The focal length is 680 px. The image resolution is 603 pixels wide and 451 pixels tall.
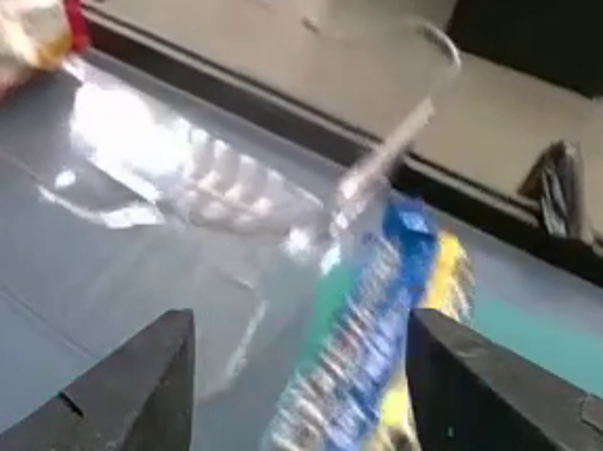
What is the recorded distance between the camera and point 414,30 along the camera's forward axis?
8.308 ft

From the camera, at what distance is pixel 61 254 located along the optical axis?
28.9 centimetres

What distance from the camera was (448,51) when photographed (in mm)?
2447

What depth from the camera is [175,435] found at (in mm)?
86

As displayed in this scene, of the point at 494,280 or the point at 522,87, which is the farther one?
the point at 522,87

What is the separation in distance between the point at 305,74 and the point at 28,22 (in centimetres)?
184.8

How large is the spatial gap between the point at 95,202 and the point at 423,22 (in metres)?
2.47

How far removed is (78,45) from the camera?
0.37 metres

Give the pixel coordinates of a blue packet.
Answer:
(366,370)

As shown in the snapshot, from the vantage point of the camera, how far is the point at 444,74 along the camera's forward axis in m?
2.31

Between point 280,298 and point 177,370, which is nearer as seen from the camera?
point 177,370

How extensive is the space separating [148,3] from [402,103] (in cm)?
89.6

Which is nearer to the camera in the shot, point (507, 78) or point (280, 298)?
point (280, 298)

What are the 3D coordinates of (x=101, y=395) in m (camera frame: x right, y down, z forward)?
(-0.022, 0.018, 0.073)

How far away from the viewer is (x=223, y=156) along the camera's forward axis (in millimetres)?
367

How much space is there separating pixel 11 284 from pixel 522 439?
9.64 inches

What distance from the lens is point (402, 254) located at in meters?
0.19

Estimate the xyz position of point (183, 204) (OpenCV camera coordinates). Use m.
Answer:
(-0.058, -0.010, 0.331)
